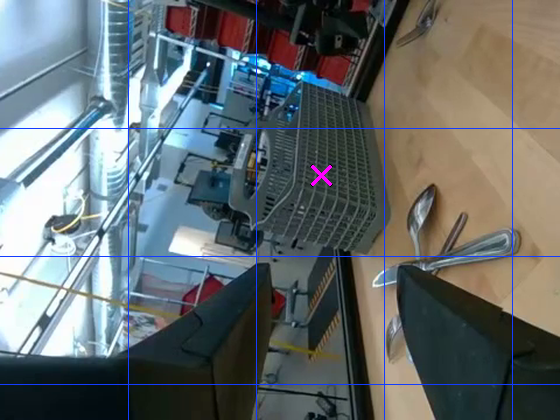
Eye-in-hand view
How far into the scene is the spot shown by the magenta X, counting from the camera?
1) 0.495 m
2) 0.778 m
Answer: 1)
